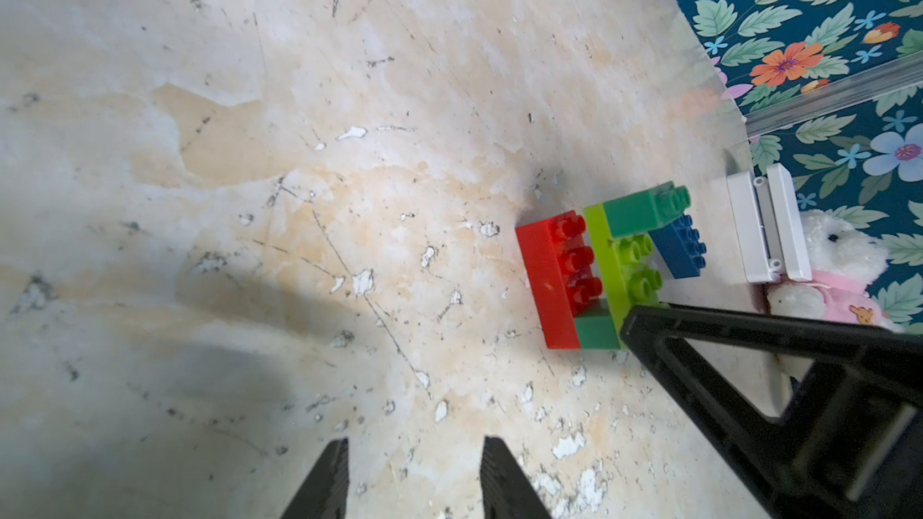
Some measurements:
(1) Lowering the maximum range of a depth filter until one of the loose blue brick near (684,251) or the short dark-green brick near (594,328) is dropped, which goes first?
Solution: the loose blue brick
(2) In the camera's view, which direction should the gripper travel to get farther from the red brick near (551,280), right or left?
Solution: left
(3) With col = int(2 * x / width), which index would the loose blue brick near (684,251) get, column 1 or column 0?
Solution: column 1
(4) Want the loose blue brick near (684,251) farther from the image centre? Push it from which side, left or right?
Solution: left
